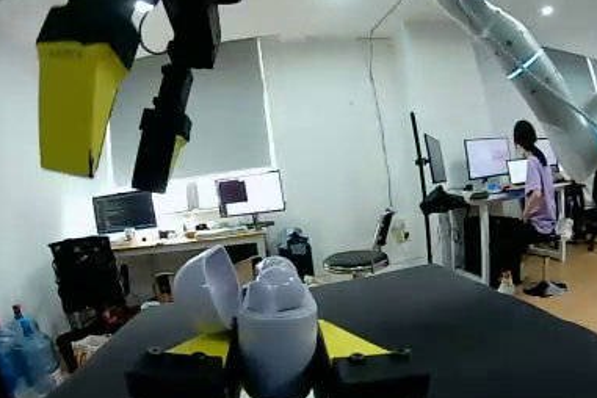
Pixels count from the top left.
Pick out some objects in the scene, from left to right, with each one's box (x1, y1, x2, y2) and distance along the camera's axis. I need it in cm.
1. computer monitor: [92, 191, 157, 235], 266.1 cm
2. wooden desk: [111, 229, 266, 260], 223.3 cm
3. computer monitor: [216, 171, 285, 216], 276.2 cm
4. black office chair: [323, 208, 395, 277], 168.8 cm
5. computer monitor: [425, 133, 447, 185], 227.2 cm
6. computer monitor: [464, 138, 511, 180], 248.7 cm
7. computer monitor: [508, 158, 528, 185], 234.5 cm

